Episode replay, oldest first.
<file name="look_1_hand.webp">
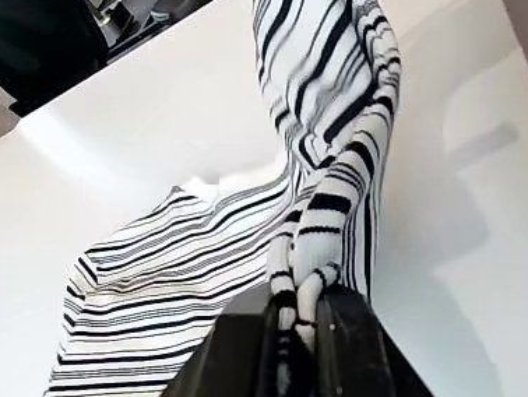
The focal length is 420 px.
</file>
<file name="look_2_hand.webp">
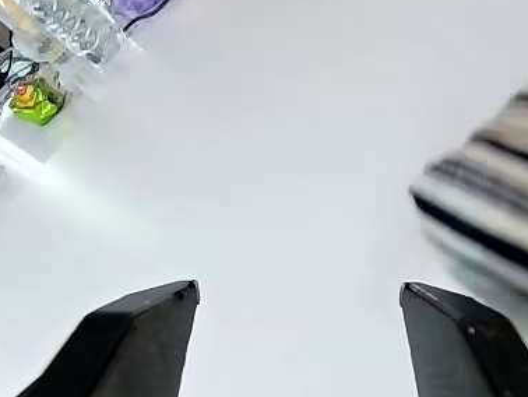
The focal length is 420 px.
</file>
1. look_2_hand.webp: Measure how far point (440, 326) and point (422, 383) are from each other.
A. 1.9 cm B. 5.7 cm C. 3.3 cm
A
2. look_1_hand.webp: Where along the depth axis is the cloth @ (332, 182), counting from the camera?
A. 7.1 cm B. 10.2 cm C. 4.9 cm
B
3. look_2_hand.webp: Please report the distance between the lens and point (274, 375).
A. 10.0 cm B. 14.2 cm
B
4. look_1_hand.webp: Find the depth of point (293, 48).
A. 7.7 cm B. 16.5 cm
B
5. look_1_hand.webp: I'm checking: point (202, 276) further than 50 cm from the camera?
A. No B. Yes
A
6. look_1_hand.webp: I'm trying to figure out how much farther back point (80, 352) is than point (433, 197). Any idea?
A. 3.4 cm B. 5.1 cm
B
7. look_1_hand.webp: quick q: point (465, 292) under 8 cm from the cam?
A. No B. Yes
A
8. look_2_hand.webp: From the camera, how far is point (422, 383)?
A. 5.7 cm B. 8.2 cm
B
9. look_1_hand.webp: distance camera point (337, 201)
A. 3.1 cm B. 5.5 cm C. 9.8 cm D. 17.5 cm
C
